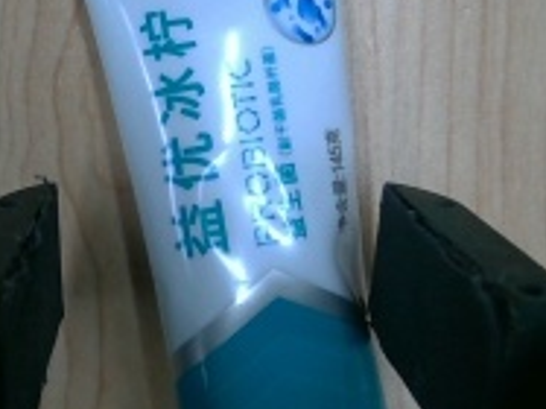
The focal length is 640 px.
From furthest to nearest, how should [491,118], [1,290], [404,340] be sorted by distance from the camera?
[491,118] → [404,340] → [1,290]

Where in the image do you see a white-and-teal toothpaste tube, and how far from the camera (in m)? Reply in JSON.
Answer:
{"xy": [235, 173], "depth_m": 0.095}

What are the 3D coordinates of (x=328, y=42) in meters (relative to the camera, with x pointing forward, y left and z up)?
(0.101, -0.008, 0.025)

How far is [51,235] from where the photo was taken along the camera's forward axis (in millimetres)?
84

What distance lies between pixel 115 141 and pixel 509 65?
2.84 inches

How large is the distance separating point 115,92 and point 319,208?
3.6 cm

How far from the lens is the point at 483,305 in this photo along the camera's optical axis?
7.3 cm

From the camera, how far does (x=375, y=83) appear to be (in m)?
0.117

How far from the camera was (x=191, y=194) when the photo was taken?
9.4 centimetres

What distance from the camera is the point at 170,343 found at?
96 millimetres

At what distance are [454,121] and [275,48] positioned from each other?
0.131ft

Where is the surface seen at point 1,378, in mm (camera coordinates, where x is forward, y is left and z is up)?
(63, 28, -18)

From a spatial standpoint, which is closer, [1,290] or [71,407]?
[1,290]

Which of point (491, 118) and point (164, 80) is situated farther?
point (491, 118)

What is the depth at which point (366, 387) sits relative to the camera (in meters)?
0.102

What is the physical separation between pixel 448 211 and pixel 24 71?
0.234ft

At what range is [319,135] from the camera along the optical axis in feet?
0.326

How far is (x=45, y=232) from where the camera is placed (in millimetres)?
81
